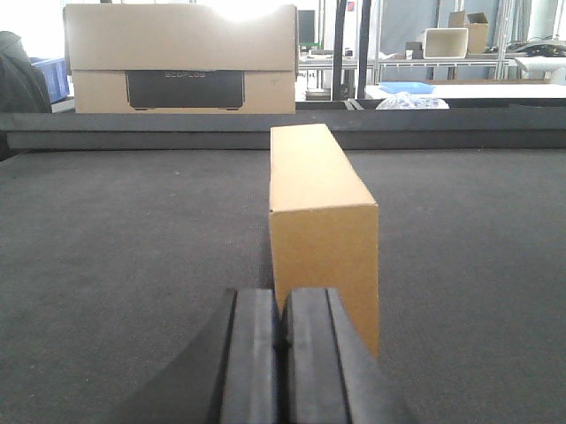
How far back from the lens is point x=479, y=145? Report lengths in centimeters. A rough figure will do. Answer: 95 centimeters
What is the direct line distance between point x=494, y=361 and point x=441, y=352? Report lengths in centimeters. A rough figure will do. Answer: 4 centimeters
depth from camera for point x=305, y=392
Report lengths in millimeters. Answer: 80 millimeters
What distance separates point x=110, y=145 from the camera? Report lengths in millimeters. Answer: 965 millimeters
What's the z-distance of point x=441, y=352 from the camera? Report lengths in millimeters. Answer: 339 millimeters
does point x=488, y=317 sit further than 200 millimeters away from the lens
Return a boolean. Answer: True
